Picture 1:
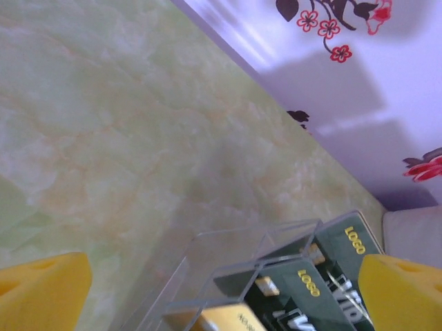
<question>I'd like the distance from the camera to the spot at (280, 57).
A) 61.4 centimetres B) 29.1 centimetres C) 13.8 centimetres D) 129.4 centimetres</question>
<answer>B</answer>
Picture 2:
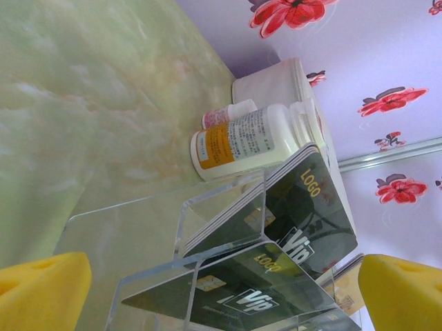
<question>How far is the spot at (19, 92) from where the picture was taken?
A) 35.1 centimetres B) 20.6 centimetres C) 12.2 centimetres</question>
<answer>C</answer>
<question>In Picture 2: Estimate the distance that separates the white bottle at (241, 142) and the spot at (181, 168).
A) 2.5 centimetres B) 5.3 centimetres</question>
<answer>B</answer>
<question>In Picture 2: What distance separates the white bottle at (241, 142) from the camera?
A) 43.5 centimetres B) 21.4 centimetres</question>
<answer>B</answer>
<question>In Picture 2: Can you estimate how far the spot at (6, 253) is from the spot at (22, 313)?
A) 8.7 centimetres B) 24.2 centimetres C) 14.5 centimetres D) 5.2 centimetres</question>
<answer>D</answer>
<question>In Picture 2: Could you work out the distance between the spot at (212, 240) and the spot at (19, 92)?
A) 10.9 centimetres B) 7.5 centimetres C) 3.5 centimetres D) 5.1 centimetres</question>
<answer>A</answer>
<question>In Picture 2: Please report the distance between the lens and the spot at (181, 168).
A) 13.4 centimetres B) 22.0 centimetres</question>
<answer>B</answer>
